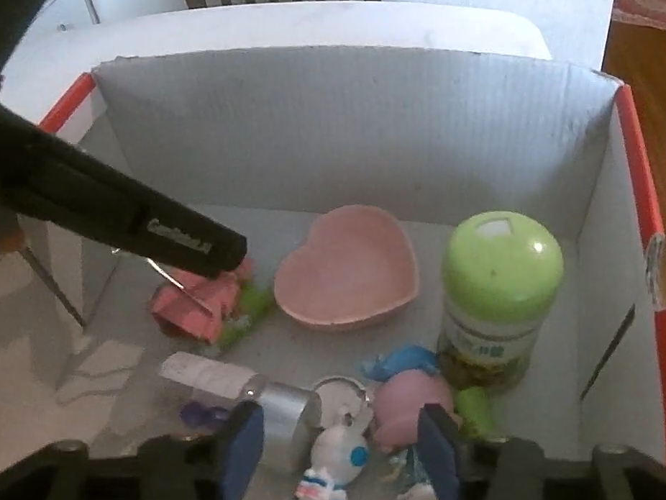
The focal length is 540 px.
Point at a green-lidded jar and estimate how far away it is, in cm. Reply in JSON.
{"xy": [499, 288], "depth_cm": 17.8}
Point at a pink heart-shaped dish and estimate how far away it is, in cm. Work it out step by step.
Pixel: (348, 267)
Endpoints: (273, 295), (412, 244)
Span in the image = √((412 - 273)² + (295 - 244)²) = 148 px
Real span ≈ 7.3 cm
Depth = focal length × real span / span in the image = 540 × 7.3 / 148 = 26.6 cm
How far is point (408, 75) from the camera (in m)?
0.234
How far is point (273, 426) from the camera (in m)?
0.200
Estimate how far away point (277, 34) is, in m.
0.463
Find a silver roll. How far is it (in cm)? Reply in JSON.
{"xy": [283, 411], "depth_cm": 20.4}
